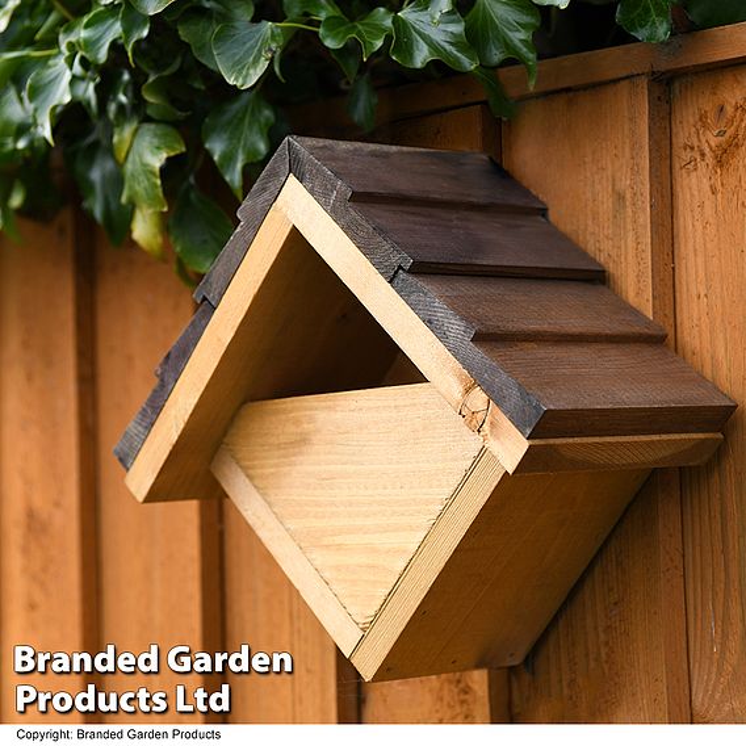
Work out which of the wooden nest box and the ivy leaf @ (101, 187) is closer to the camera. Reply in plain English.
The wooden nest box, by the look of it.
Guess how far the diagonal wooden trim @ (427, 564) is from the lens. Reply in plain English.
Approximately 0.981 m.
Out of point (604, 227) and point (263, 581), which one is the farther away? Reply in plain English.
point (263, 581)
Tell me which of point (100, 104) and point (331, 239) sits nearer to the lens. Reply in plain English.
That would be point (331, 239).
Can you estimate how far point (263, 581) is from the wooden nest box @ (416, 401)? Reply in plain English.
They're about 0.275 m apart.
